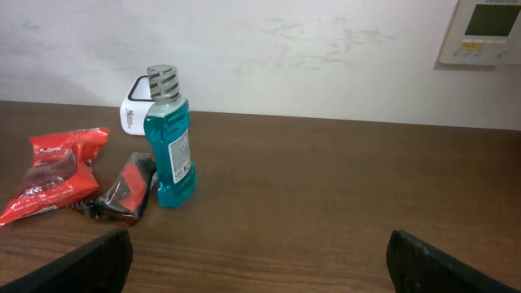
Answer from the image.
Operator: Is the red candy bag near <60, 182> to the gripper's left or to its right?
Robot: left
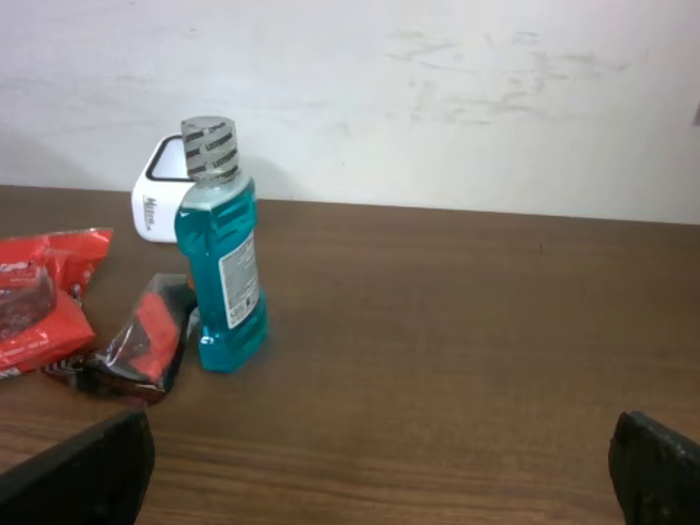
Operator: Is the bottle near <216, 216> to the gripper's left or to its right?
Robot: left
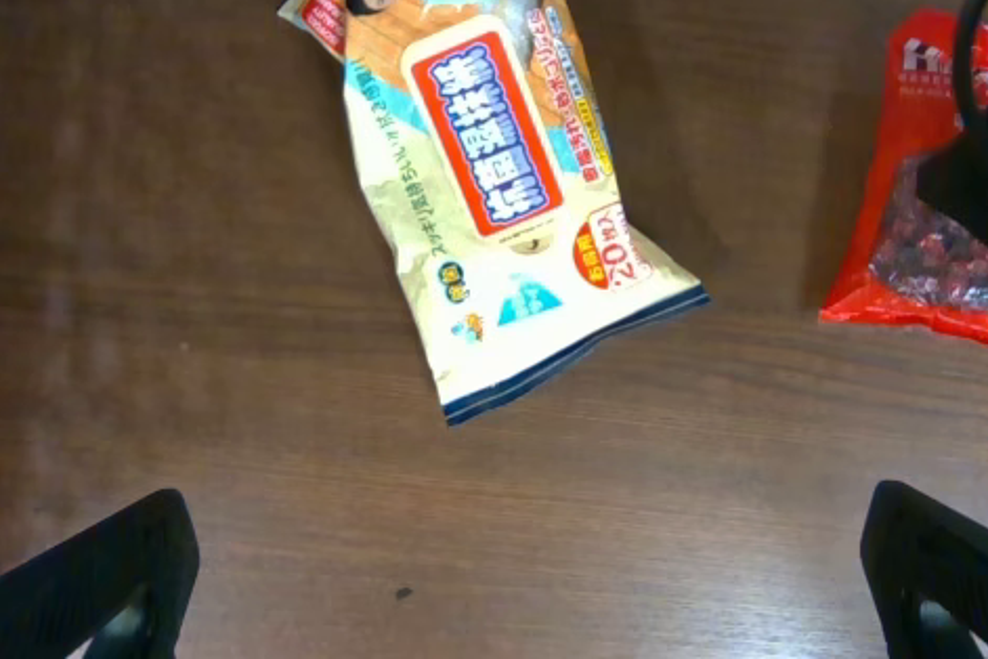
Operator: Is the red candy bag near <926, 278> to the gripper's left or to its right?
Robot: right
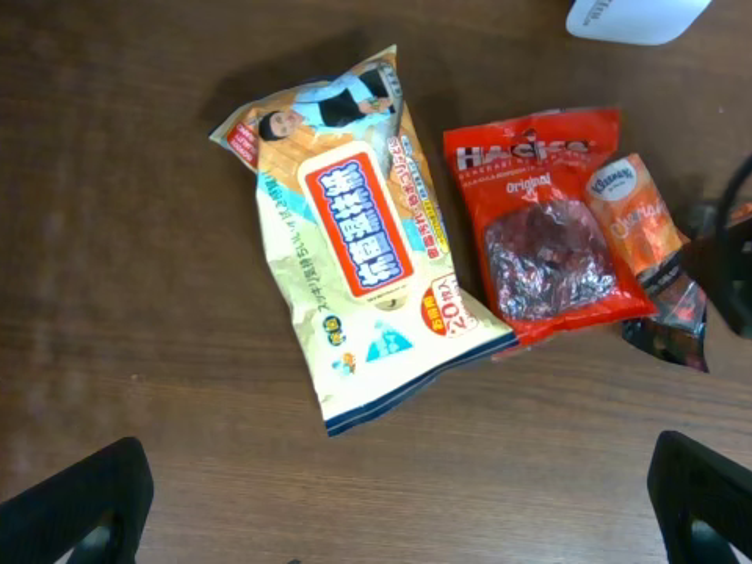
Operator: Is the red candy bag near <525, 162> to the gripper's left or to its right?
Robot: right
